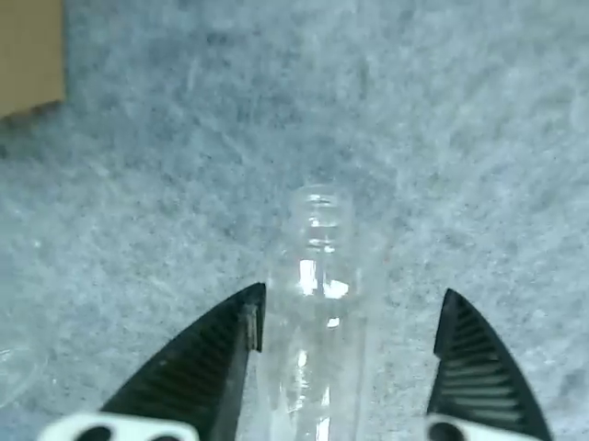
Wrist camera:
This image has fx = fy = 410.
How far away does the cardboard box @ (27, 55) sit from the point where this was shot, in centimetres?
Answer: About 10.7 centimetres
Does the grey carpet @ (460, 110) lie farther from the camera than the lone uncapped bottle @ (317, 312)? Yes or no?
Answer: No
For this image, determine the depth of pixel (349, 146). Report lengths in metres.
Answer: About 0.137 metres
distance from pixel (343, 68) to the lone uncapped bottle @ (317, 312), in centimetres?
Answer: About 8.8 centimetres
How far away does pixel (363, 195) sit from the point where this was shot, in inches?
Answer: About 5.7 inches
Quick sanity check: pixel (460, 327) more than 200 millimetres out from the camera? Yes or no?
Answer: No
